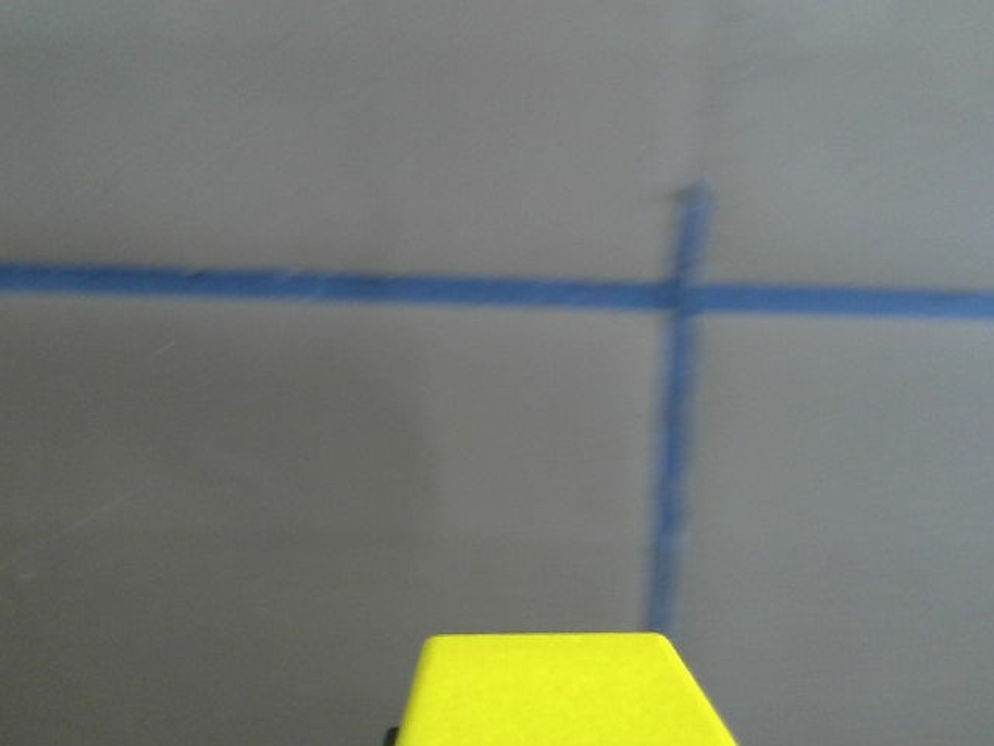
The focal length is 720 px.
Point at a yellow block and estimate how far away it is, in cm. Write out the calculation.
Pixel: (488, 690)
Edges: (413, 689), (699, 689)
Apparent span = 699 − 413 = 286 px
Physical span ≈ 5.0 cm
Distance = focal length × physical span / apparent span = 720 × 5.0 / 286 = 12.6 cm
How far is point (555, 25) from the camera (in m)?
0.253
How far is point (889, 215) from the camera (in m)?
0.254
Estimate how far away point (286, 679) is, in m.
0.243
